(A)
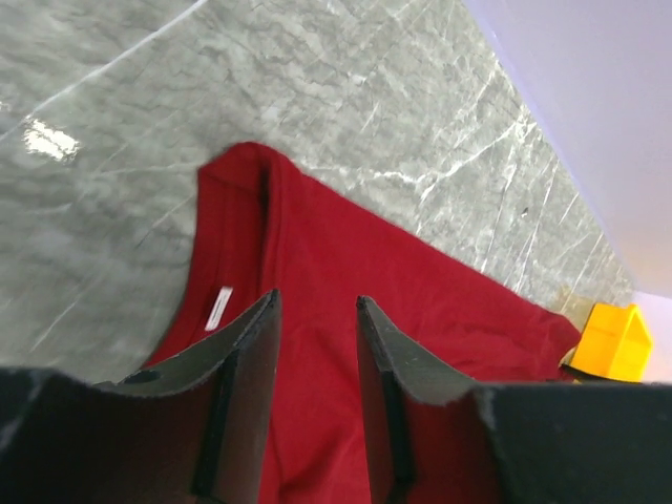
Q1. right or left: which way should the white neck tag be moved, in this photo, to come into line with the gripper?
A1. Right

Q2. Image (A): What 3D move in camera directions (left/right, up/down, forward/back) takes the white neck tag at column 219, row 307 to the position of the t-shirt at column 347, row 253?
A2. 82 mm right, 35 mm up, 54 mm forward

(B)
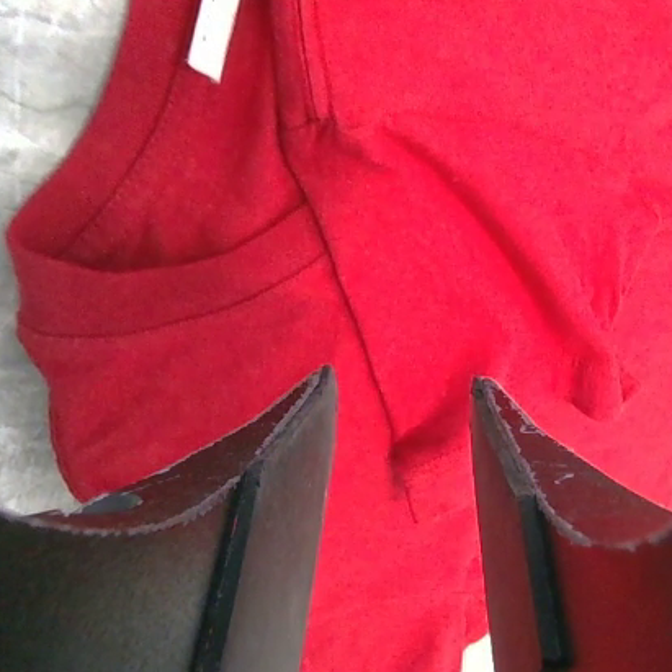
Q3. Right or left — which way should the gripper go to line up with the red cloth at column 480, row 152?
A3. Right

